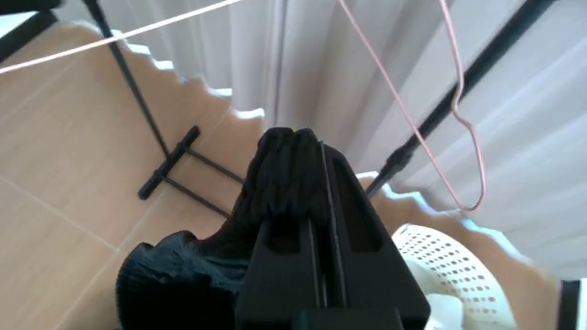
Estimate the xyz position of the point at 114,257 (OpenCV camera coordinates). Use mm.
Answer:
(-690, 357, 1189)

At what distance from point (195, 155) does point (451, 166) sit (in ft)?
3.448

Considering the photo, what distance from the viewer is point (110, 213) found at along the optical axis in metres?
1.261

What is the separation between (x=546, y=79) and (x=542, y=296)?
105.2 cm

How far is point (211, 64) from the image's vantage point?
1.352 m

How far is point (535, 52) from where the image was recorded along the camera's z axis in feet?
2.278

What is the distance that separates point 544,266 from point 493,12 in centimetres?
118.4

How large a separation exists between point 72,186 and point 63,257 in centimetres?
29.6

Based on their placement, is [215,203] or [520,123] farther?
[215,203]

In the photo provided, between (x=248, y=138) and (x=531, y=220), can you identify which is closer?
(x=531, y=220)

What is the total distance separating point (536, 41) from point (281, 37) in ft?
2.101

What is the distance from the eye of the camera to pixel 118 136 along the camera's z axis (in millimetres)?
1418

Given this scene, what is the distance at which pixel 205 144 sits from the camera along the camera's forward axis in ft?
4.740

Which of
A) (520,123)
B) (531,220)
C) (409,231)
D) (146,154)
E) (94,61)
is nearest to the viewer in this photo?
(520,123)

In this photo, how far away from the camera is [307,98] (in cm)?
123.0

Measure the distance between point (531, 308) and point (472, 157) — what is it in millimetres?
762

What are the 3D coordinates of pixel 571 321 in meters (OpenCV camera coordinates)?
(1.071, 0.606, 1.208)

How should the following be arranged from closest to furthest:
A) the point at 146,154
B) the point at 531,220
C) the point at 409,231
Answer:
the point at 409,231 < the point at 531,220 < the point at 146,154

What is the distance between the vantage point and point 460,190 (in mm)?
1202

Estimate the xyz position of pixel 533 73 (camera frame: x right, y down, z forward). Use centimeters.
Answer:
(55.6, -21.2, 73.0)

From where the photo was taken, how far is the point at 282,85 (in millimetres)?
1156

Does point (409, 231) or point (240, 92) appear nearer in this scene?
point (409, 231)

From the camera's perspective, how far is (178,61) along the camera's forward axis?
1.444m
